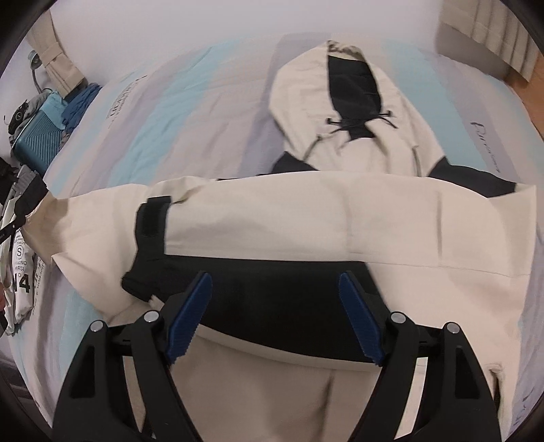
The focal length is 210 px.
How far does the camera sit from the jacket at pixel (306,217)?
Answer:
about 6.9 inches
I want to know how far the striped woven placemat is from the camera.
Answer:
This photo doesn't show any striped woven placemat.
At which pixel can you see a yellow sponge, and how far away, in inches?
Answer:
No yellow sponge in view, so I can't say.
Depth of the spot at pixel (362,118) from the viewer?
Answer:
about 9.2 inches
Need the farther of the spot at pixel (351,275) and the spot at pixel (176,308) from the camera.
Answer:
the spot at pixel (351,275)
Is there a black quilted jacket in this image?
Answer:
nope
At which pixel can you see the hood, and how far away, in inches?
Answer:
(340,102), 10.2 inches
